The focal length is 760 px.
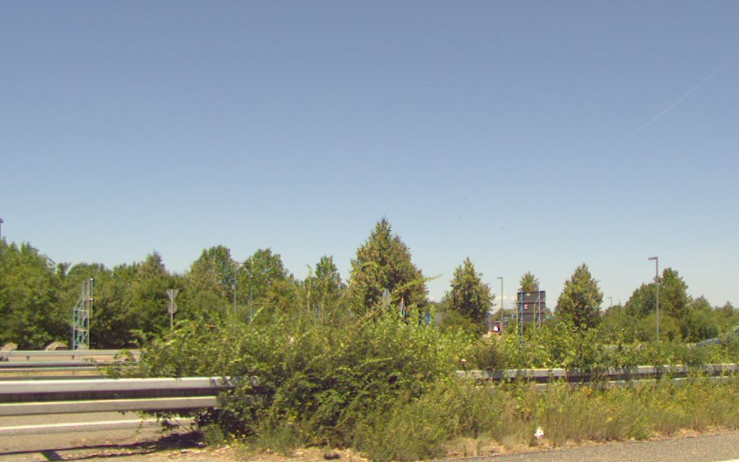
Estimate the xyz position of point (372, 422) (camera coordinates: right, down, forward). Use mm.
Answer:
(41, 1861, 7616)

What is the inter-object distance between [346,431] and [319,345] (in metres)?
1.07

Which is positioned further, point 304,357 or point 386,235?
point 386,235

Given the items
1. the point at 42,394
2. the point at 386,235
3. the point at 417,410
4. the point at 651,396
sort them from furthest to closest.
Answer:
the point at 386,235 → the point at 651,396 → the point at 417,410 → the point at 42,394

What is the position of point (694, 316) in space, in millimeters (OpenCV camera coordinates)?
(31502, 7957, 72827)

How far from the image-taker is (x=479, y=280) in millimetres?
57973

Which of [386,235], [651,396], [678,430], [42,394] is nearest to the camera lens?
[42,394]

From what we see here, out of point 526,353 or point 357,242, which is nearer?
point 526,353

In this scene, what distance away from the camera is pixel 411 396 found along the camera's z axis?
820cm

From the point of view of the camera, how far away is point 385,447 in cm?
731

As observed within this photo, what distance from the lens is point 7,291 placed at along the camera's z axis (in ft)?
138

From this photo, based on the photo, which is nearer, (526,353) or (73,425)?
(73,425)

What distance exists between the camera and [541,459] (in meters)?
7.28

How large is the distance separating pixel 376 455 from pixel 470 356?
2807 mm

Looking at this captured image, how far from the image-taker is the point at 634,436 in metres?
8.75

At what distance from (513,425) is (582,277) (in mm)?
64242

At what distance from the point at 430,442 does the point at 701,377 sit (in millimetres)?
5874

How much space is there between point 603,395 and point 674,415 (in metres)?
0.91

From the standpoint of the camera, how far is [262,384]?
26.7 ft

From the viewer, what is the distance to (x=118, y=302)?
4303 centimetres

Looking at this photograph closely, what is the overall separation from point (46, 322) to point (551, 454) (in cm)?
3947

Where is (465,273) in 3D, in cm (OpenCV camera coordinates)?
(719, 304, 5704)

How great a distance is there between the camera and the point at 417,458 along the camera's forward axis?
719 cm
